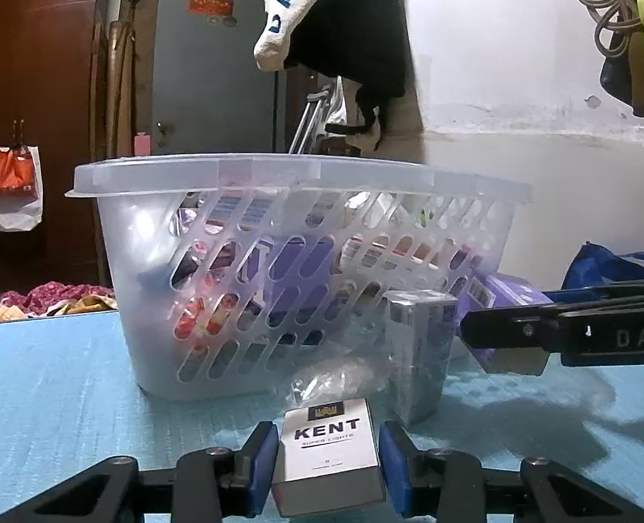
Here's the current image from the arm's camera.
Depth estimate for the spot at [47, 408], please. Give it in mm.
209 mm

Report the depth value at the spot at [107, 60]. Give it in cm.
221.1 cm

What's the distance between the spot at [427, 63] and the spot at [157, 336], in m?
1.275 m

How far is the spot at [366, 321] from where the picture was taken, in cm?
25.8 cm

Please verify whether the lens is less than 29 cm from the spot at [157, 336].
yes

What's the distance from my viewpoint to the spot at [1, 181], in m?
1.773 m

